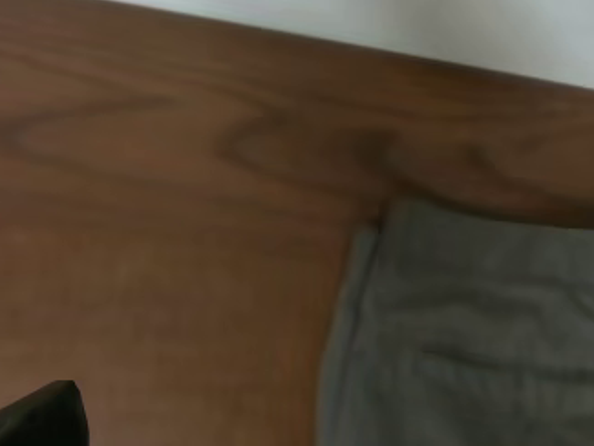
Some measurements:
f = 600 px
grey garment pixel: (527, 368)
